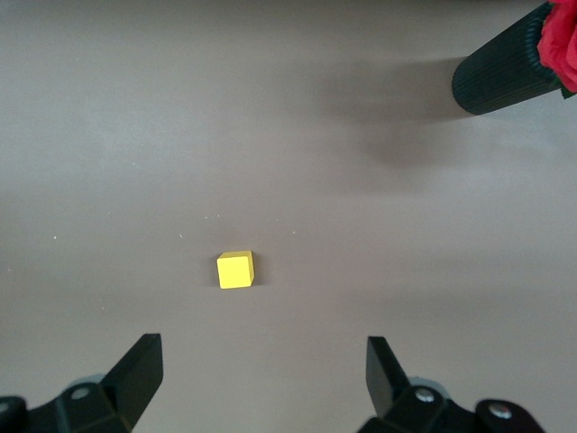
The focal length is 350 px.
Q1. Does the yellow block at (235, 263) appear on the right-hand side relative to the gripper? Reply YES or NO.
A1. NO

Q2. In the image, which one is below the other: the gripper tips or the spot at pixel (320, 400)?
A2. the spot at pixel (320, 400)

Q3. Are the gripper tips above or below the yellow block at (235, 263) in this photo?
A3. below

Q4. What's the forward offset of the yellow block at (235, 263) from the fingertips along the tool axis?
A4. 38.3 cm

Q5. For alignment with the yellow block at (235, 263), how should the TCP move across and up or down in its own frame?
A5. 7.2 cm to the left / 5.7 cm down

